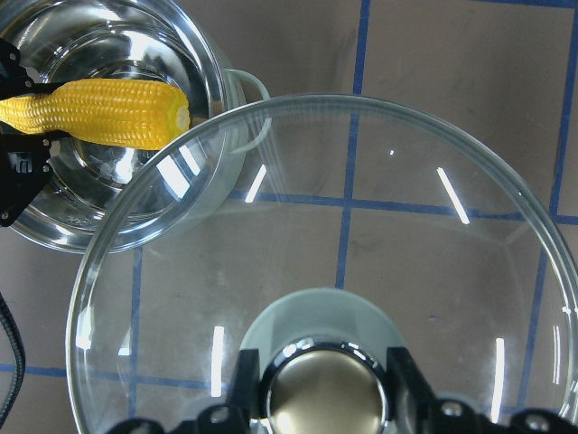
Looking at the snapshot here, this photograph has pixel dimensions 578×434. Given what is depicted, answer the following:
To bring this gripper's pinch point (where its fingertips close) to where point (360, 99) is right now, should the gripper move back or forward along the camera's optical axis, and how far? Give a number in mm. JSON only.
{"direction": "forward", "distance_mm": 38}

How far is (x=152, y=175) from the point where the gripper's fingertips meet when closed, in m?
0.121

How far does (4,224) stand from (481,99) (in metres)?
0.467

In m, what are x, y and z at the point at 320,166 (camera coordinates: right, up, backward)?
(0.028, 0.052, -0.456)

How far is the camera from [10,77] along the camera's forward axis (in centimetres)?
28.4

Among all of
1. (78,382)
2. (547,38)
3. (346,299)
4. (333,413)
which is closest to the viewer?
(333,413)

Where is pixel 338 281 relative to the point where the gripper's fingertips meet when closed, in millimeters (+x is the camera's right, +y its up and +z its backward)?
(41, -19, -333)

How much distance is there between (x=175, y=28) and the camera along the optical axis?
34.9 centimetres

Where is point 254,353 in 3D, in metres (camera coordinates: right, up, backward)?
(-0.014, -0.050, -0.150)

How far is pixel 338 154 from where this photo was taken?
464 mm

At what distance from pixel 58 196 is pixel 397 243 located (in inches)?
14.46

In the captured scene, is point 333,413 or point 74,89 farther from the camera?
point 74,89

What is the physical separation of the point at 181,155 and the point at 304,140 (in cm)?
23.9

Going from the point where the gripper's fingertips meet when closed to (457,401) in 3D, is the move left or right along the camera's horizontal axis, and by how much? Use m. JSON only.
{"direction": "right", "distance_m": 0.033}

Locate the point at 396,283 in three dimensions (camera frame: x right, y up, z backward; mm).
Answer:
(120, -81, -492)

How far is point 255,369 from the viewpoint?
14.0 cm

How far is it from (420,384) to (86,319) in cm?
15.9

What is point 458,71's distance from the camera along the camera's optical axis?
46.6 centimetres

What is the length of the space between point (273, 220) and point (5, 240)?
0.332m

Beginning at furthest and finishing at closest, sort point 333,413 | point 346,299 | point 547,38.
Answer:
point 547,38, point 346,299, point 333,413

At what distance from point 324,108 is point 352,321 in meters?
0.104

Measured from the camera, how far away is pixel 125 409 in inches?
18.20

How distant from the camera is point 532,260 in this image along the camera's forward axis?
45.9 centimetres

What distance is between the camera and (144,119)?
1.039 feet

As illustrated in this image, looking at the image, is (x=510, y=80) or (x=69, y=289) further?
(x=69, y=289)

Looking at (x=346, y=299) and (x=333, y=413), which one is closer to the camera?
(x=333, y=413)

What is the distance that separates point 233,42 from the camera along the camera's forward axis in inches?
18.47
